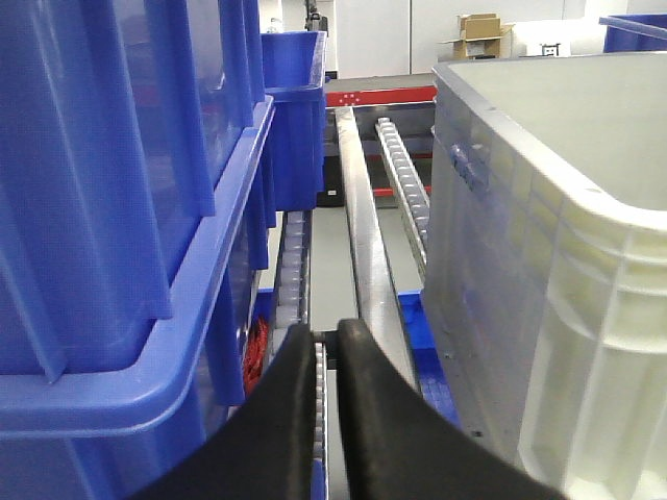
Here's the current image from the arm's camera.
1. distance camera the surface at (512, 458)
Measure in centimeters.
28.9 centimeters
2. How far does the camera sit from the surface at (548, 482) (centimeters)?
25.8 centimeters
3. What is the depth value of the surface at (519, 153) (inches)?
9.1 inches
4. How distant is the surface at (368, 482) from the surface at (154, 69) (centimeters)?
22.1 centimeters
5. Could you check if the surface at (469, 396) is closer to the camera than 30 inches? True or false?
True
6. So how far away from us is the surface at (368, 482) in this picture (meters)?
0.061 meters
